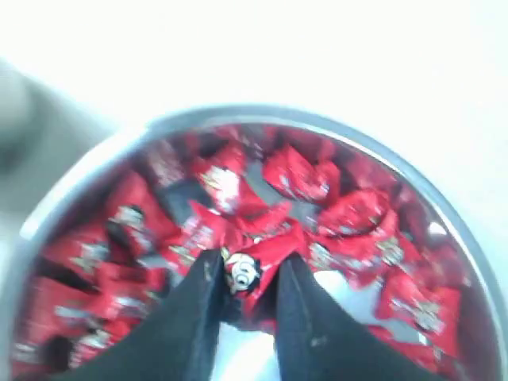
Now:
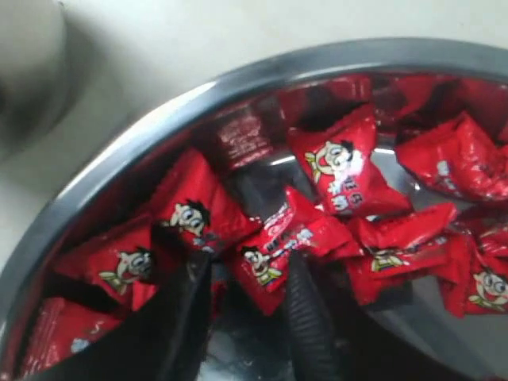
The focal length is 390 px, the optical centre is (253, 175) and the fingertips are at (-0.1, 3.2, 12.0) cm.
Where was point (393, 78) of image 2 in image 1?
[251, 126]
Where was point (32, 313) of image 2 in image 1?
[29, 287]
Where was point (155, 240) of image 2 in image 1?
[107, 235]
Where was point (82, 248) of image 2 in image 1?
[59, 241]
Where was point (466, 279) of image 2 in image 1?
[305, 250]
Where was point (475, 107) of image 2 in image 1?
[296, 143]
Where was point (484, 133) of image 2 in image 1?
[303, 158]
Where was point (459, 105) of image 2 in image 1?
[288, 142]
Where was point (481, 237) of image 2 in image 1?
[312, 222]
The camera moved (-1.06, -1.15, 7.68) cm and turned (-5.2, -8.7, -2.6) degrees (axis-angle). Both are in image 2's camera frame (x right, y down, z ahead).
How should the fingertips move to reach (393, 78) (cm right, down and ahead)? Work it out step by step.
Same point in image 1: (251, 126)
Lens distortion: small
Corrected for the turn = (251, 126) rotated by (5.2, 8.7, 2.6) degrees = (314, 90)
Shift in x = 314 - 393 = -79 px
Pixels from centre = 314 - 253 = 61 px
Depth = (focal length * move right - pixels from centre * move ahead) / shift = (390 * (-1.06) - 61 * 7.68) / (-79) = (-413.4 - 468.48) / (-79) = -881.88 / (-79) = 11.2 cm
Right of the camera = (x - centre x) * depth / focal length = (393 - 253) * 11.2 / 390 = 4.0 cm
Down from the camera = (y - centre y) * depth / focal length = (78 - 175) * 11.2 / 390 = -2.8 cm
From the fingertips = (right, down, depth) - fingertips = (4.0, -2.8, 11.2) - (-0.1, 3.2, 12.0) = (4.1, -6.0, -0.8) cm
Between the fingers? no
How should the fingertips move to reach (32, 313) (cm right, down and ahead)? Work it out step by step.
Same point in image 1: (29, 287)
Lens distortion: small
Corrected for the turn = (29, 287) rotated by (5.2, 8.7, 2.6) degrees = (102, 235)
Shift in y = 235 - 313 = -78 px
Pixels from centre = 235 - 175 = 60 px
Depth = (focal length * move down - pixels from centre * move ahead) / shift = (390 * (-1.15) - 60 * 7.68) / (-78) = (-448.5 - 460.8) / (-78) = -909.3 / (-78) = 11.7 cm
Right of the camera = (x - centre x) * depth / focal length = (32 - 253) * 11.7 / 390 = -6.6 cm
Down from the camera = (y - centre y) * depth / focal length = (313 - 175) * 11.7 / 390 = 4.1 cm
From the fingertips = (right, down, depth) - fingertips = (-6.6, 4.1, 11.7) - (-0.1, 3.2, 12.0) = (-6.5, 0.9, -0.3) cm
Between the fingers? no
